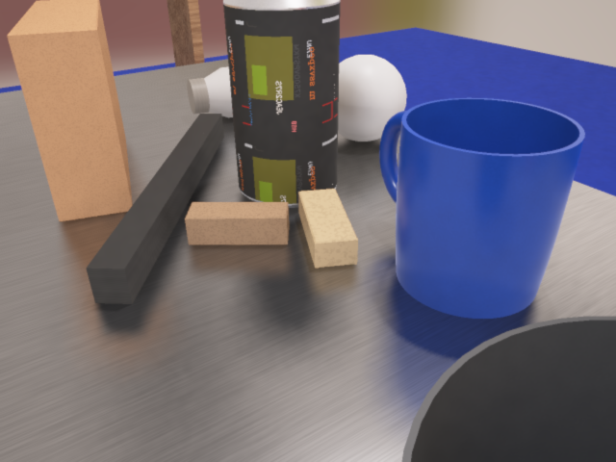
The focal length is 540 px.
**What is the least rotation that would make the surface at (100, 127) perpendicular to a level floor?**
0 degrees

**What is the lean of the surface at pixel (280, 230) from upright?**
0 degrees

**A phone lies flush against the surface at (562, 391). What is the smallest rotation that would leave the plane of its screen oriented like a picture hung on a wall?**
0 degrees

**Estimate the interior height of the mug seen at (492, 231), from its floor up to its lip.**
8 cm

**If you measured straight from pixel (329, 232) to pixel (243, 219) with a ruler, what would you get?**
5 cm

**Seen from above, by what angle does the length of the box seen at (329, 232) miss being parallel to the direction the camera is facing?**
8 degrees

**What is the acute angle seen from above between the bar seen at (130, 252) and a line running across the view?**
87 degrees

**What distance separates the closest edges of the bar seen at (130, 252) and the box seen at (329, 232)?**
7 cm

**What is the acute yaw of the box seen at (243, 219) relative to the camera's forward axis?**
89 degrees

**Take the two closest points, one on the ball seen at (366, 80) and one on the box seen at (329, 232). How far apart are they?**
10 cm

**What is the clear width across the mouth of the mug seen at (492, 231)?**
7 cm

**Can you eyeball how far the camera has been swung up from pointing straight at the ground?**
60 degrees

